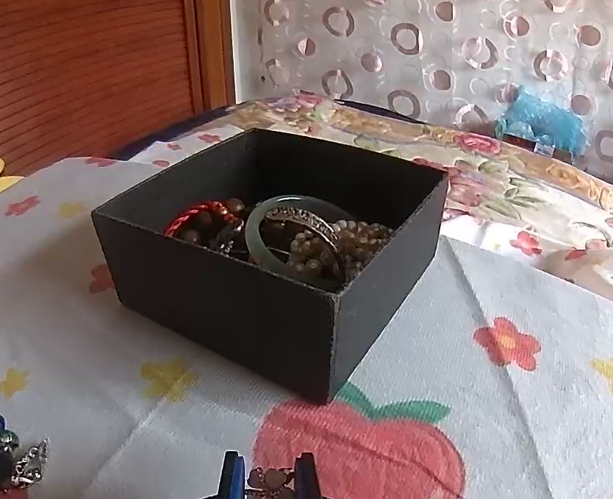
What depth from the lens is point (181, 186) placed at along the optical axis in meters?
0.242

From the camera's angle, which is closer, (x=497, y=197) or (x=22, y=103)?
(x=22, y=103)

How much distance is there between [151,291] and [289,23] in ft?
7.122

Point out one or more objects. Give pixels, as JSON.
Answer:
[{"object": "brown flower-shaped ring", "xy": [270, 490]}]

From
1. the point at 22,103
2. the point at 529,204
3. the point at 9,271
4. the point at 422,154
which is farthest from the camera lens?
the point at 422,154

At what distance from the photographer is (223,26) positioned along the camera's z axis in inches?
82.61

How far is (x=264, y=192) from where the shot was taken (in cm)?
28.8

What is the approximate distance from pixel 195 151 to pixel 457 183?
2.004ft

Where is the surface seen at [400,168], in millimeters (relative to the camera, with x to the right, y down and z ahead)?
(50, -45, 239)

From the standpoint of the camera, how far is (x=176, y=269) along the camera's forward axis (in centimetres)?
17.9

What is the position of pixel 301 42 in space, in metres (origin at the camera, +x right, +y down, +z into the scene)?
(-0.005, -1.031, 2.071)

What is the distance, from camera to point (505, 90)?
1.774 m

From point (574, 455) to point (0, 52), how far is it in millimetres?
1052

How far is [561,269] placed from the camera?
0.717 metres

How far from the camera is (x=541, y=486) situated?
13.9 cm

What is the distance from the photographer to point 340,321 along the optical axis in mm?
150

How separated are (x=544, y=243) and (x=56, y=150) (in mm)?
1057

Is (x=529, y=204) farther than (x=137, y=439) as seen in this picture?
Yes
